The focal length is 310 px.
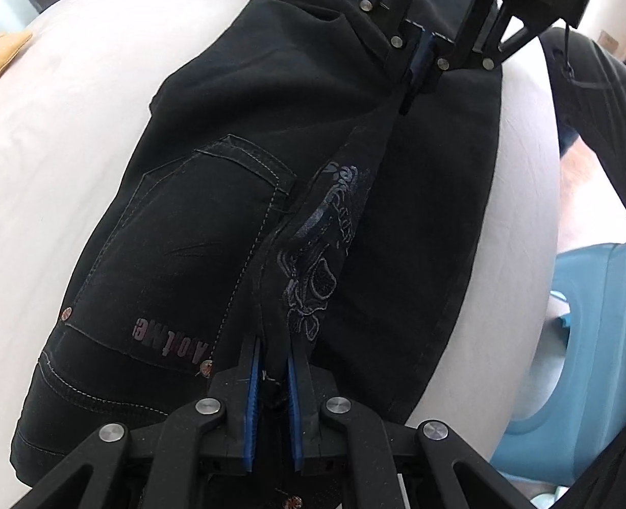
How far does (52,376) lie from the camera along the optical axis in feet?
0.315

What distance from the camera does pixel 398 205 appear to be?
0.183 m

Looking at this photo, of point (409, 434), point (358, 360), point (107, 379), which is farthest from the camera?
point (358, 360)

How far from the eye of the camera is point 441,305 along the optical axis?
0.555ft

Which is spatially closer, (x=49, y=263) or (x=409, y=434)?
(x=409, y=434)

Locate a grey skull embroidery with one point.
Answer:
(322, 261)

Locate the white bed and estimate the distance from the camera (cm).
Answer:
(25, 189), 21.6 cm

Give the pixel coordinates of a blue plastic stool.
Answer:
(587, 343)

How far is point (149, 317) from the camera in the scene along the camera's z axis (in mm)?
119

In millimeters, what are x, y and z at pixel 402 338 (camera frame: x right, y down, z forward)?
(49, 45, 162)

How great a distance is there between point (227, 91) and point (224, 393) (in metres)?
0.175

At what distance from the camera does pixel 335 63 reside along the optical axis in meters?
0.197

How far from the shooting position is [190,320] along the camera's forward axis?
0.416 feet

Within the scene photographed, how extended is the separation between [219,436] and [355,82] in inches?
8.27

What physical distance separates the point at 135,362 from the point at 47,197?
21.9cm

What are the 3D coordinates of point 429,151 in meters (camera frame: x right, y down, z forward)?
(0.080, -0.069, 0.195)

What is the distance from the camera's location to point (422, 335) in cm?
16.3

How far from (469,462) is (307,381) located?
52 millimetres

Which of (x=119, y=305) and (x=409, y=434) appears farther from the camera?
(x=119, y=305)

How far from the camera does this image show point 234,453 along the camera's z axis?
6.1 centimetres
